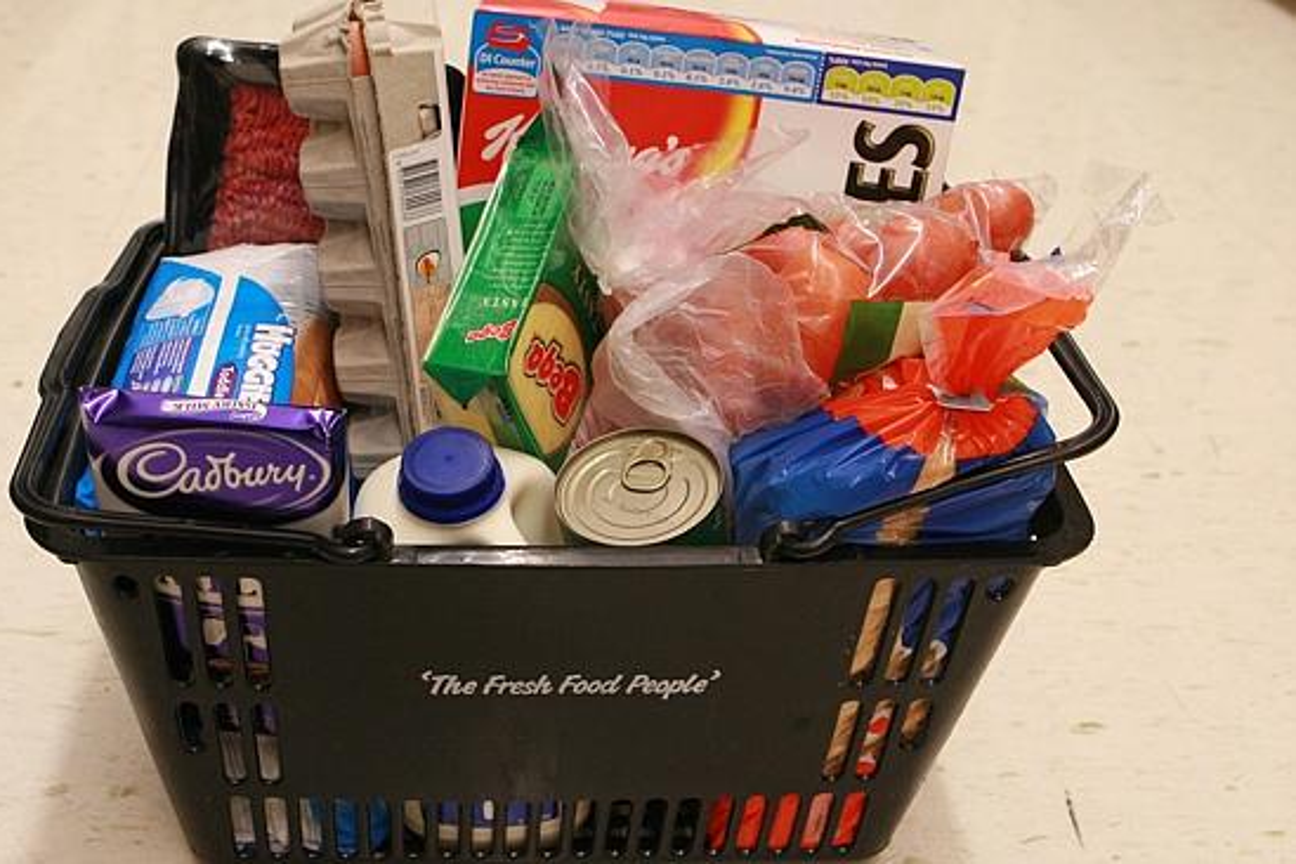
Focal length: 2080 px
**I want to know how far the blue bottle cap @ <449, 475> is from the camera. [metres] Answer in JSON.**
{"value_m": 0.884}

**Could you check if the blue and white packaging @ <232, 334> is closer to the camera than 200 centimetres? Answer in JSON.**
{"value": true}

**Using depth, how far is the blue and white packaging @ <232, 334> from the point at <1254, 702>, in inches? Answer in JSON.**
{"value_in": 23.1}

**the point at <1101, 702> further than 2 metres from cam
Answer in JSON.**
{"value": false}

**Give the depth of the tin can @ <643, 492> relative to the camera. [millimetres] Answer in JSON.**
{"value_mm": 896}

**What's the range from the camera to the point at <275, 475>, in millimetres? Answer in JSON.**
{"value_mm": 846}

